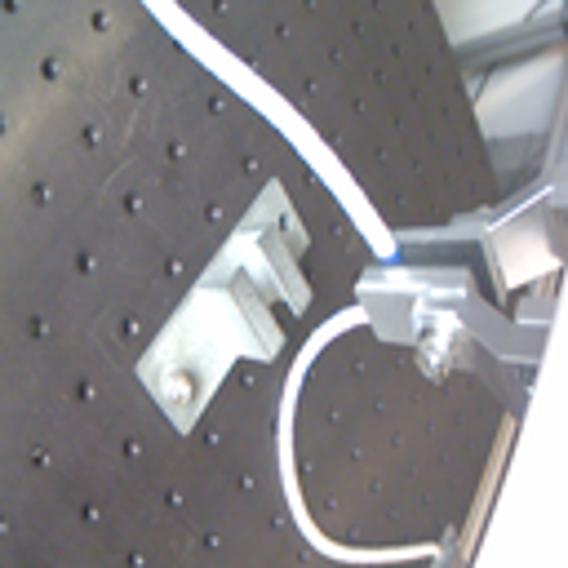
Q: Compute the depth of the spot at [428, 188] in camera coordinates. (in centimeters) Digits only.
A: 28.2
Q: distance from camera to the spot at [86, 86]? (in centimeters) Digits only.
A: 15.9
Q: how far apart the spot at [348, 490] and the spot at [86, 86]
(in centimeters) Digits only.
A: 19.1
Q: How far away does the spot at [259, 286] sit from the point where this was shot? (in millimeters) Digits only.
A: 201
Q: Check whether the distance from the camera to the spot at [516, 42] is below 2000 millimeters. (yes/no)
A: Yes
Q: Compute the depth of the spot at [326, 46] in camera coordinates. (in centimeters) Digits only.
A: 23.0
